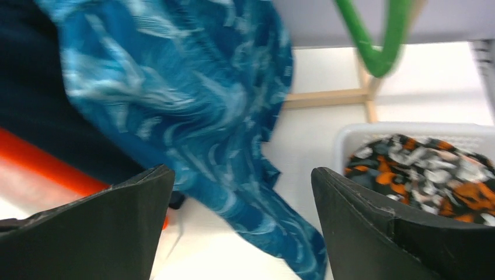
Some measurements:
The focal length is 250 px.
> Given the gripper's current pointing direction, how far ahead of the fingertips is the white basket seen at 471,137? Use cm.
15.7
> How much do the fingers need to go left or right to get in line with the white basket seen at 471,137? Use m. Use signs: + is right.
0.336
